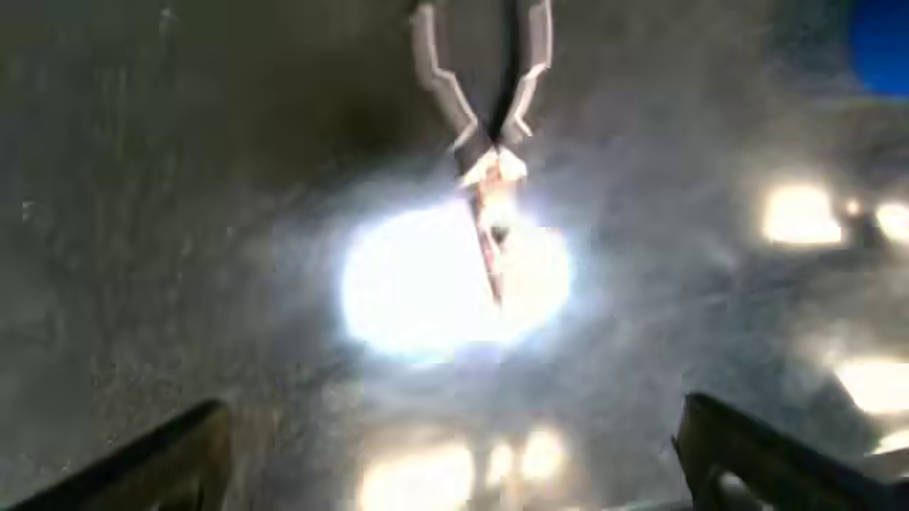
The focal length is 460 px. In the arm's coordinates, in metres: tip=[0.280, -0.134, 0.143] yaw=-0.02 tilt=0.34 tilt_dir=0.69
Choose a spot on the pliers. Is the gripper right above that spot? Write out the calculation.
Pliers: at (487, 169)
Spot straight below the gripper: (392, 265)
Gap right in the image ≈ 0.045 m
Gap up in the image ≈ 0.045 m
Image right, in the arm's axes = (cos(yaw), sin(yaw)) = (cos(-0.02), sin(-0.02)) = (1.000, -0.020)
Image up, in the arm's axes = (-sin(yaw), cos(yaw)) = (0.020, 1.000)
Move = gap right × image right + gap up × image up = 0.045 × (1.000, -0.020) + 0.045 × (0.020, 1.000) = (0.046, 0.044) m
Target = tip + move = (0.280, -0.134) + (0.046, 0.044) = (0.326, -0.090) m
Length of the move = √(0.046² + 0.044²) = 0.064 m
Lined up (within 0.02 m)? 0.064 ≥ 0.02, so no
